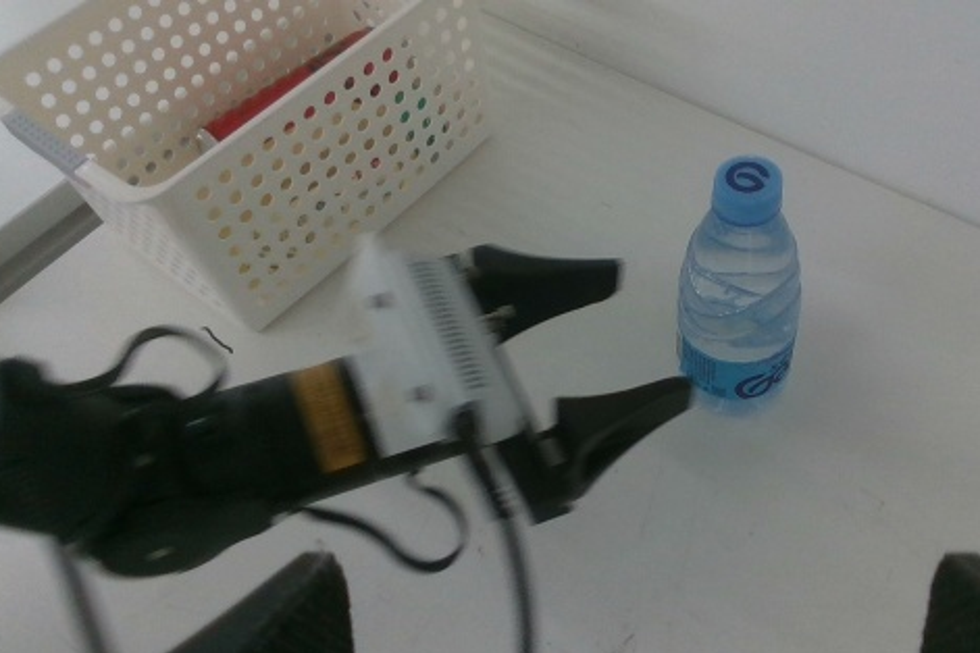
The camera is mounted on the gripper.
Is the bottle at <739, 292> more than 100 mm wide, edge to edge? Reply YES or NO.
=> NO
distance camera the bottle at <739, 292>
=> 18.6 in
